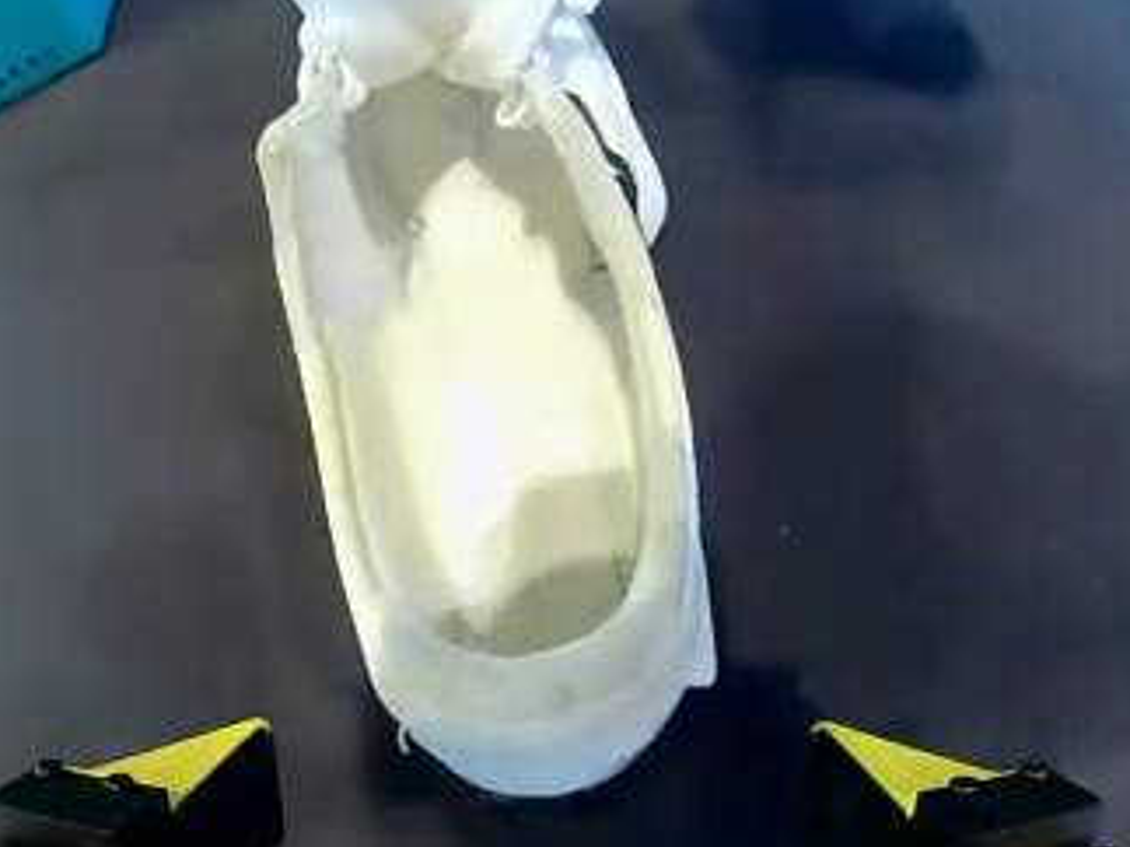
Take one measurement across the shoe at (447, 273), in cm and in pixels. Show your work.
Real span ~ 7.2 cm
Endpoints: (284, 299), (644, 244)
Span in the image = sqrt((644 - 284)**2 + (299 - 244)**2) = 364 px
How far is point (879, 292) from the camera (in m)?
0.233
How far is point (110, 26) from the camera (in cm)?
31.6
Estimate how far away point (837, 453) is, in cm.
21.9
